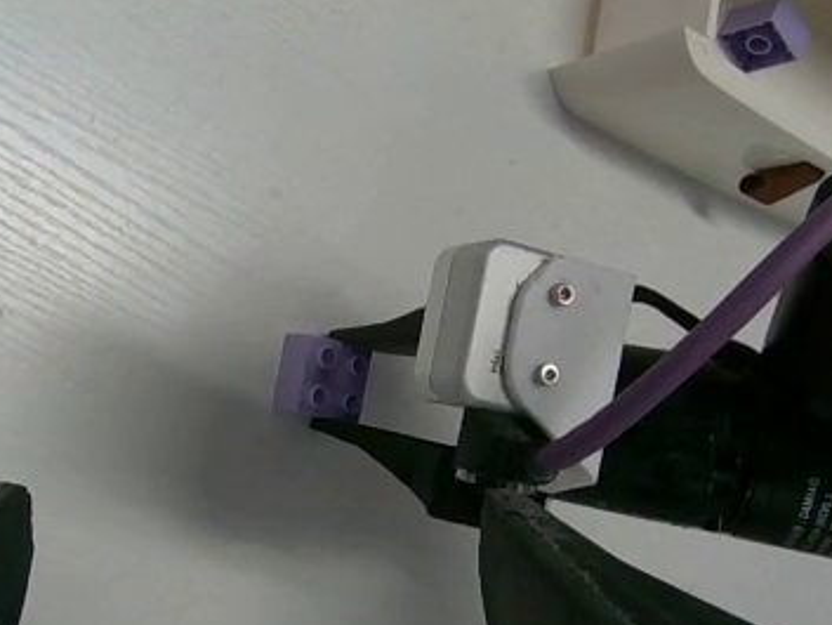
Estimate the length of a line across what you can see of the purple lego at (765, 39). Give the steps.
Actual span ≈ 3.4 cm
Edge pixels: (754, 2), (772, 63)
Span in pixels = √((772 - 754)² + (63 - 2)²) = 64 px
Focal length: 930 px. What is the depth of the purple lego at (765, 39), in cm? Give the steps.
Distance from the camera = focal length · actual span / span in pixels = 930 · 3.4 / 64 = 49.4 cm
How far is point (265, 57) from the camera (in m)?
0.371
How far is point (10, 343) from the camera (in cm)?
32.4
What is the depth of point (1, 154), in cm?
31.9
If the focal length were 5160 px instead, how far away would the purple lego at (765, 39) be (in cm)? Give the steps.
Distance from the camera = focal length · actual span / span in pixels = 5160 · 3.4 / 64 = 274.1 cm
